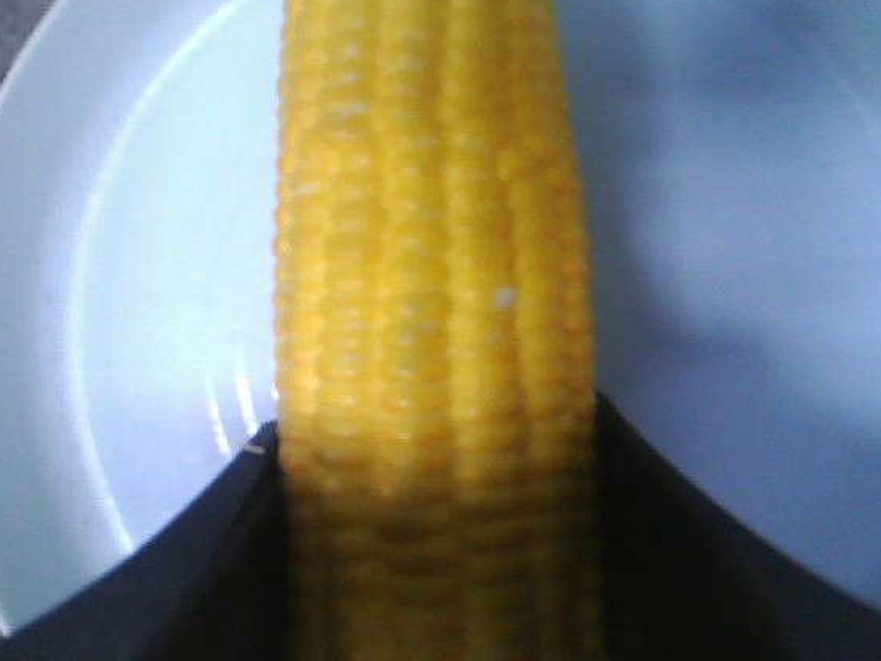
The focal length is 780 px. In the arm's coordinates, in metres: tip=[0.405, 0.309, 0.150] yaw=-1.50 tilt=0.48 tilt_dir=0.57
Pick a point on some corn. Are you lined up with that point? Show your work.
Corn: pixel (435, 317)
Spot straight below the gripper: (448, 476)
Offset right in the picture: about 0.006 m
Offset up in the picture: about 0.024 m
Picture right, in the arm's axes = (cos(yaw), sin(yaw)) = (cos(-1.50), sin(-1.50)) = (0.071, -0.997)
Picture up, in the arm's axes = (-sin(yaw), cos(yaw)) = (0.997, 0.071)
Move = offset right * picture right + offset up * picture up = 0.006 * (0.071, -0.997) + 0.024 * (0.997, 0.071) = (0.024, -0.004) m
Target = tip + move = (0.405, 0.309) + (0.024, -0.004) = (0.429, 0.305) m
Distance to move = sqrt(0.024^2 + (-0.004)^2) = 0.024 m
Lined up (within 0.02 m)? 0.024 >= 0.02, so no
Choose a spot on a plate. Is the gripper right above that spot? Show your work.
Plate: pixel (752, 48)
Spot straight below the gripper: (448, 476)
Offset right in the picture: about 0.049 m
Offset up in the picture: about 0.068 m
Picture right, in the arm's axes = (cos(yaw), sin(yaw)) = (cos(-1.50), sin(-1.50)) = (0.071, -0.997)
Picture up, in the arm's axes = (-sin(yaw), cos(yaw)) = (0.997, 0.071)
Move = offset right * picture right + offset up * picture up = 0.049 * (0.071, -0.997) + 0.068 * (0.997, 0.071) = (0.071, -0.044) m
Target = tip + move = (0.405, 0.309) + (0.071, -0.044) = (0.476, 0.265) m
Distance to move = sqrt(0.071^2 + (-0.044)^2) = 0.084 m
Lined up (within 0.02 m)? 0.084 >= 0.02, so no
